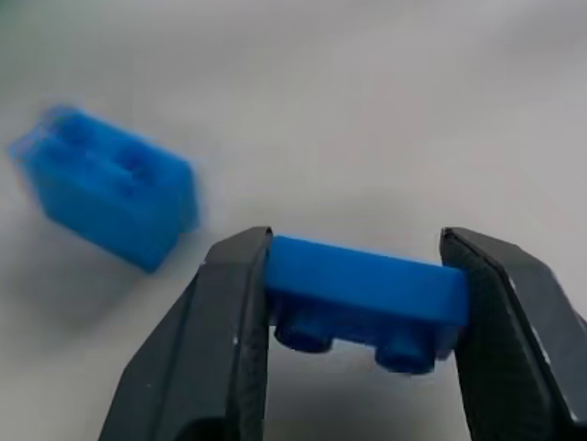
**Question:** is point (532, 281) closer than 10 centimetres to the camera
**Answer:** Yes.

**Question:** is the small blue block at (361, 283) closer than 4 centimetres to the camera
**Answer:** No.

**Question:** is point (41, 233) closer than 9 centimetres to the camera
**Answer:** No.

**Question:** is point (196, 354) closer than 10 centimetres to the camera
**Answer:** Yes.

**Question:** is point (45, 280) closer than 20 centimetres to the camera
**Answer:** Yes.

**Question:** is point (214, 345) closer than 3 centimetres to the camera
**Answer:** No.

